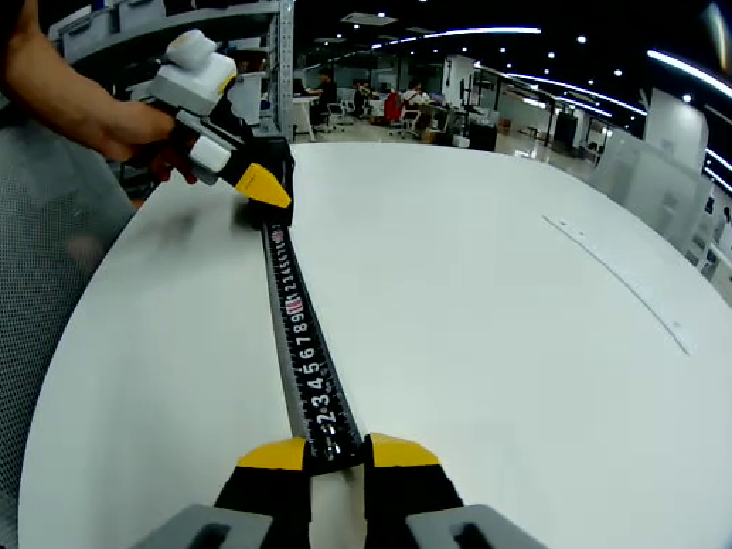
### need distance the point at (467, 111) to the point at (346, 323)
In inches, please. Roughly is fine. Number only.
201

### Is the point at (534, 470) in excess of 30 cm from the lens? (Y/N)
N.

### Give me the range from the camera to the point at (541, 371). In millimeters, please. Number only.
168

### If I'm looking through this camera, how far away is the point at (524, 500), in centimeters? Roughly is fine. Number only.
10

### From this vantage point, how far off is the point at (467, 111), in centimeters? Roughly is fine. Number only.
416

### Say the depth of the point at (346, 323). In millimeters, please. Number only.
191

